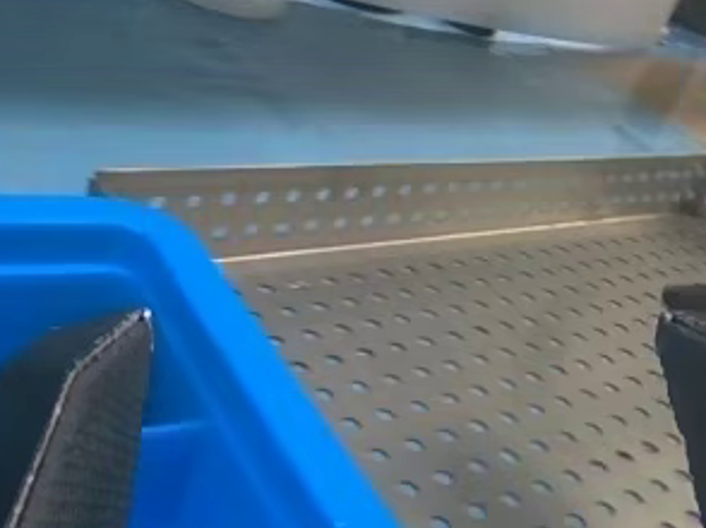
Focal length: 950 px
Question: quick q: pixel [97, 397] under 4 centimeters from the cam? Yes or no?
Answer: No

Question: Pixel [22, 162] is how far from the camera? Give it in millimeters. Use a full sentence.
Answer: Pixel [22, 162] lies at roughly 368 millimeters from the camera.

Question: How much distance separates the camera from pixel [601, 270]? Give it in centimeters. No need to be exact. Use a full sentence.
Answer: The depth of pixel [601, 270] is 47 centimeters.

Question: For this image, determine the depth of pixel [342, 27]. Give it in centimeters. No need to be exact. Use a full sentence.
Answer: Pixel [342, 27] is at a depth of 68 centimeters.

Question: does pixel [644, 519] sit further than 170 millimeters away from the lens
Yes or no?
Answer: Yes

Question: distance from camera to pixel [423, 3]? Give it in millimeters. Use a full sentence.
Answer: The camera is separated from pixel [423, 3] by 747 millimeters.

